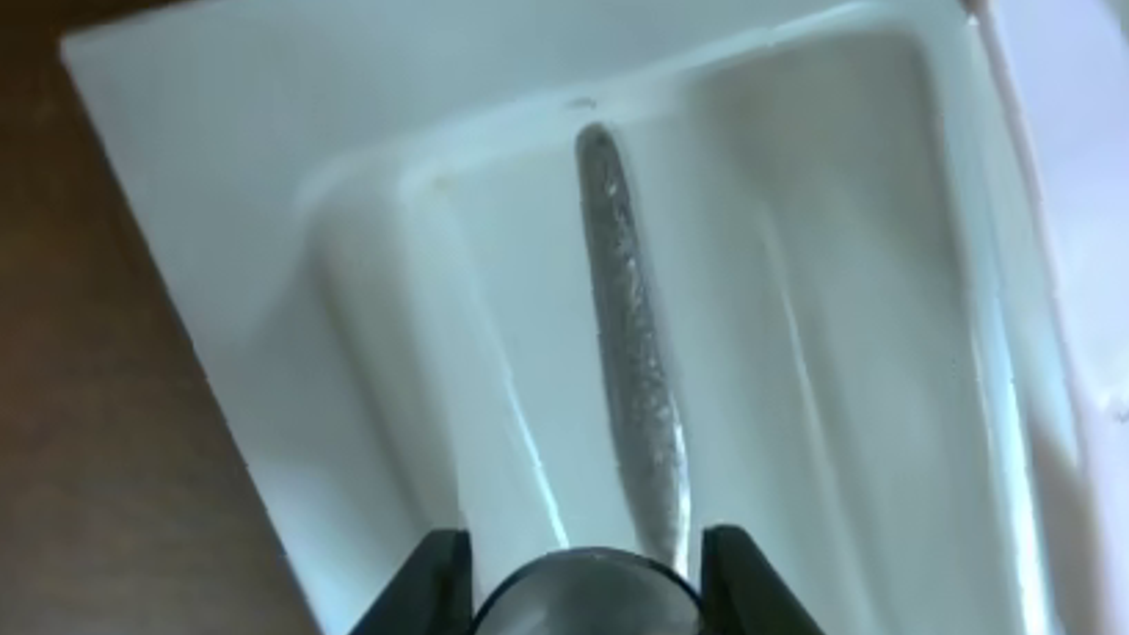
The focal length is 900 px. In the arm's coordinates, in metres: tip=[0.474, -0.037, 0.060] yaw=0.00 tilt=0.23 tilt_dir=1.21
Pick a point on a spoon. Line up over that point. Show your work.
Spoon: at (633, 396)
Spot straight below the gripper: (586, 576)
Error right in the image ≈ 0.013 m
Error up in the image ≈ -0.007 m (measured in the arm's xy plane; from this camera angle, the point appears above the landing spot)
Image right, in the arm's axes = (cos(yaw), sin(yaw)) = (cos(0.00), sin(0.00)) = (1.000, 0.000)
Image up, in the arm's axes = (-sin(yaw), cos(yaw)) = (0.000, 1.000)
Move = error right * image right + error up * image up = 0.013 * (1.000, 0.000) + (-0.007) * (0.000, 1.000) = (0.013, -0.007) m
New position = tip + move = (0.474, -0.037) + (0.013, -0.007) = (0.487, -0.044) m
Length of the move = sqrt(0.013^2 + (-0.007)^2) = 0.015 m
Lined up to begin with (within 0.02 m)? 0.015 < 0.02, so yes
